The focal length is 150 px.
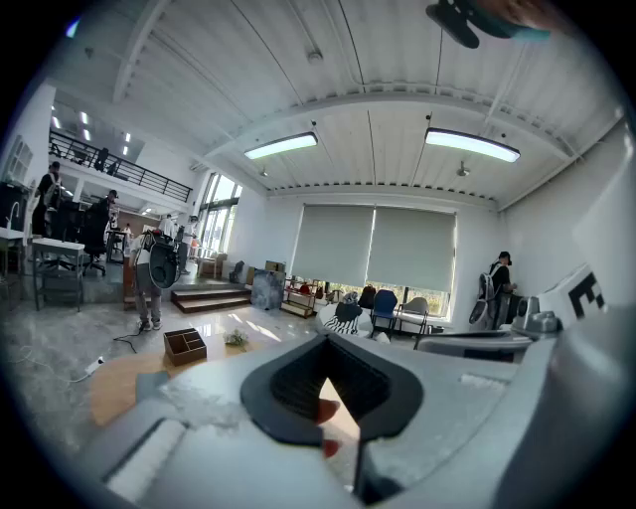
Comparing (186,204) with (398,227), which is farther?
(186,204)

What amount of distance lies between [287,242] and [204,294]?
2061 mm

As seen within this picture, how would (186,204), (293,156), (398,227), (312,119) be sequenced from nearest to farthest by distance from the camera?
(312,119)
(293,156)
(398,227)
(186,204)

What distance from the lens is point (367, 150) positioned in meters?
1.89

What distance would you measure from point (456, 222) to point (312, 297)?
3.33 metres

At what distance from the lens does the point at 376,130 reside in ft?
4.90

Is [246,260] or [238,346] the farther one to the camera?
[246,260]

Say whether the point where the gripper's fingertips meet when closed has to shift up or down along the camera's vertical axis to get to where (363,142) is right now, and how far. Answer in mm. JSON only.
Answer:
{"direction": "up", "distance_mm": 1680}

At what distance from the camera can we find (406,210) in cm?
277.3

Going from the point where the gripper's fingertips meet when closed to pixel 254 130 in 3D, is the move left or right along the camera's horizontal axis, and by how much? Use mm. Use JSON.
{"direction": "left", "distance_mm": 893}

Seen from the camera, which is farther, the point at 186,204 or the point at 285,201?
the point at 186,204

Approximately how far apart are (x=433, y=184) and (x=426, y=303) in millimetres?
2161

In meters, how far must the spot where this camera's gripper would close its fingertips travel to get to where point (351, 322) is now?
2.47

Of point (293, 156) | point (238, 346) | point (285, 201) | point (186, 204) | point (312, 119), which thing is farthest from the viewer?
point (186, 204)

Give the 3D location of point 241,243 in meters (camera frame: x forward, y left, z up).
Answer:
(3.859, 2.230, 0.431)

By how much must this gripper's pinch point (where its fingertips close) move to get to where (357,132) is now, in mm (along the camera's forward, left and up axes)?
(1485, -450, 1705)

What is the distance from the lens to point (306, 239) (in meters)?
3.41

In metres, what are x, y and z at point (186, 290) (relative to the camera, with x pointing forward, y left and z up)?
(2.124, 2.450, -0.582)

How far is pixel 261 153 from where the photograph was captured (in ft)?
5.95

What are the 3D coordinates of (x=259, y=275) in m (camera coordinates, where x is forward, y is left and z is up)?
(2.890, 1.262, -0.352)

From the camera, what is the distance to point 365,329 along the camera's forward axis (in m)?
2.15

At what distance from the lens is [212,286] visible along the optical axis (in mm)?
2700

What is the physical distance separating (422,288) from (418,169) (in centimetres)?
215.5

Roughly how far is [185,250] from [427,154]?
17.533 ft

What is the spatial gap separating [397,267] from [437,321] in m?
1.23

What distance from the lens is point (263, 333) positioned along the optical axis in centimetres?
185.1

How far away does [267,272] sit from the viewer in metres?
2.84
